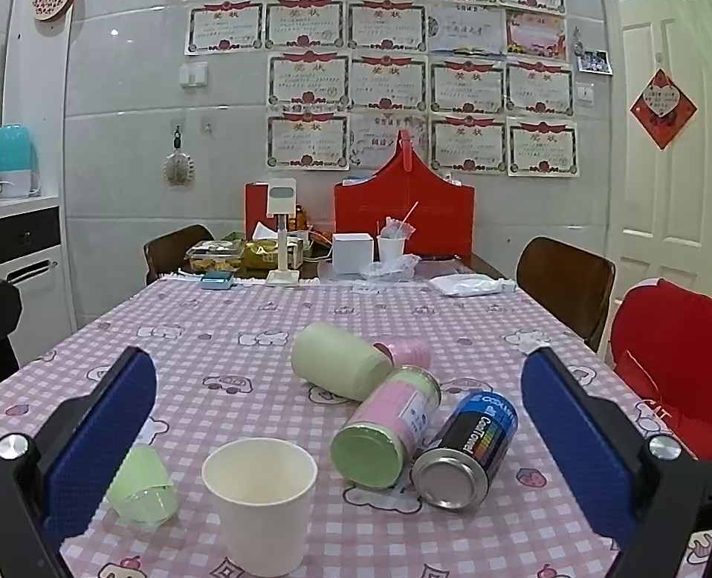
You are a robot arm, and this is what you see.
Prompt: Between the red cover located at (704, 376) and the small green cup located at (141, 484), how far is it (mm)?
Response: 764 mm.

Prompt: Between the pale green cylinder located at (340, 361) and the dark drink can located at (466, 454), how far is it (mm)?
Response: 216 mm.

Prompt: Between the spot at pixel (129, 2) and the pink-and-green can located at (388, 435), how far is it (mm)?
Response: 1723 mm.

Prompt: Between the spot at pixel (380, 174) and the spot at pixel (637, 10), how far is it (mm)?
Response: 1964 mm.

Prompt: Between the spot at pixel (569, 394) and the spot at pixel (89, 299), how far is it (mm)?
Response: 1869 mm.

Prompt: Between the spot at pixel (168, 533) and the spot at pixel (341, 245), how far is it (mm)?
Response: 900 mm.

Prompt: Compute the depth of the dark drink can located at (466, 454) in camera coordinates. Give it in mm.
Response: 332 mm.

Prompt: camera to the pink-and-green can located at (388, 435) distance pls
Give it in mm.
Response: 366 mm.

